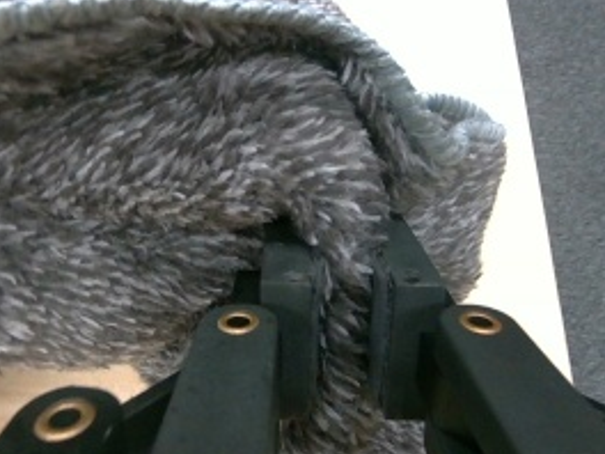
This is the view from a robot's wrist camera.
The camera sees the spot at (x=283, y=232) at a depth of 9.2cm.
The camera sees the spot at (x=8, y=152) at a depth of 8.3cm.
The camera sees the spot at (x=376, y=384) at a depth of 8.4cm.
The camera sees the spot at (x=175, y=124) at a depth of 9.8cm.
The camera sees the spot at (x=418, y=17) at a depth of 19.7cm.
